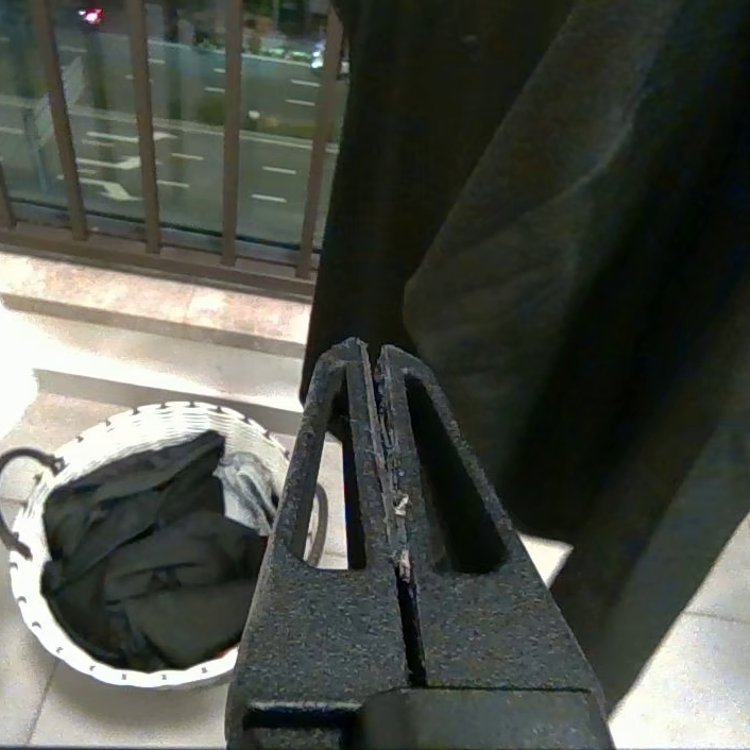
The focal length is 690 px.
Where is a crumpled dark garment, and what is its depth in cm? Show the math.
Position in the image: (140, 563)
Edges: (50, 606), (244, 526)
Apparent size = √((244 − 50)² + (606 − 526)²) = 210 px
True size ≈ 25.4 cm
Depth = focal length × true size / apparent size = 690 × 25.4 / 210 = 83.5 cm
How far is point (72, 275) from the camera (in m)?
1.16
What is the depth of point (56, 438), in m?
1.28
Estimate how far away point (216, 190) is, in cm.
109.1
